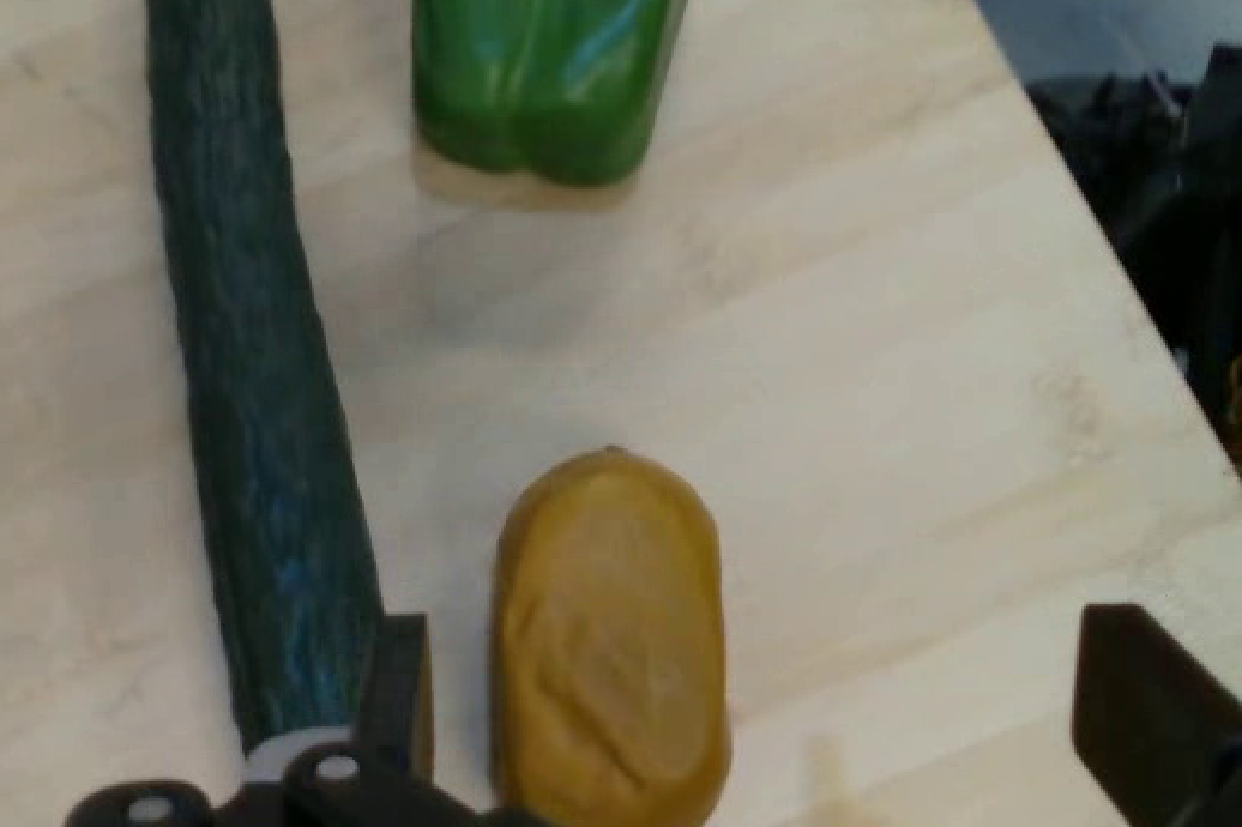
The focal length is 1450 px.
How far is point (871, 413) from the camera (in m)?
0.366
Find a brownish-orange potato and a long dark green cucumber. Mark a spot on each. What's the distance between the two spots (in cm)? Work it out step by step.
Brownish-orange potato: pixel (610, 729), depth ≈ 29.7 cm
Long dark green cucumber: pixel (286, 530), depth ≈ 33.0 cm
Offset across the image ≈ 8.0 cm
Depth offset = 33.0 − 29.7 = 3.3 cm
Distance = √(offset across the image² + depth offset²) = √(8.0² + 3.3²) = 8.7 cm
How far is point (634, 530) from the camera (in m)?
0.309
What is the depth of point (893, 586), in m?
0.354
